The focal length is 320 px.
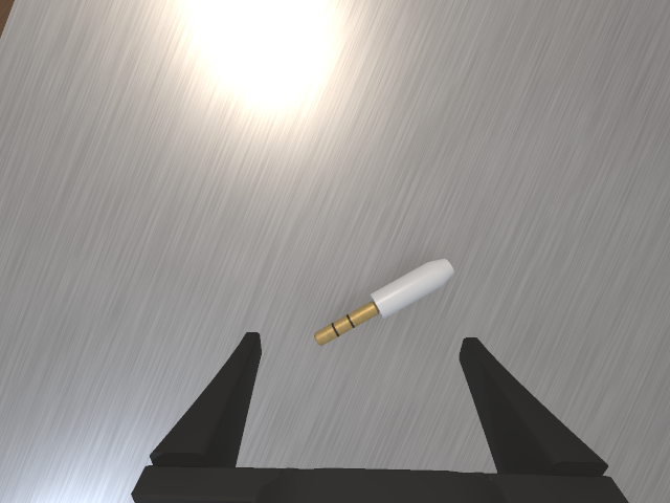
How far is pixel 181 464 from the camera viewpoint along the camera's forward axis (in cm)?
6.5

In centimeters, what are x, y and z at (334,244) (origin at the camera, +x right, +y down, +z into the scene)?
(0.0, -0.3, 14.3)

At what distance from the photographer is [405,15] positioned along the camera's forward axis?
0.139m

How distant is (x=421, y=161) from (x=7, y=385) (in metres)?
0.208

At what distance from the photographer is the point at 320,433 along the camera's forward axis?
0.147 m

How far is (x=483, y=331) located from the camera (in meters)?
0.147

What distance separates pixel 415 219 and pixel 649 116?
0.116 meters

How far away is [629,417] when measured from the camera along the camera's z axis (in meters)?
0.151

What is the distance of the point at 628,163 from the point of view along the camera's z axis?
14.5 cm

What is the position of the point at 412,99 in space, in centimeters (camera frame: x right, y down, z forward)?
(3.4, -6.7, 14.1)

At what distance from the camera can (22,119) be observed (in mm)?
136

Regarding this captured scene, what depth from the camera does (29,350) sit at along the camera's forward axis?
141mm

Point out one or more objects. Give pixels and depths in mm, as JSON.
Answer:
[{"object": "plug", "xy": [392, 298], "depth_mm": 133}]

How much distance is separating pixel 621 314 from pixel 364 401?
12.6cm

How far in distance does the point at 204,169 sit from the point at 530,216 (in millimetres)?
147
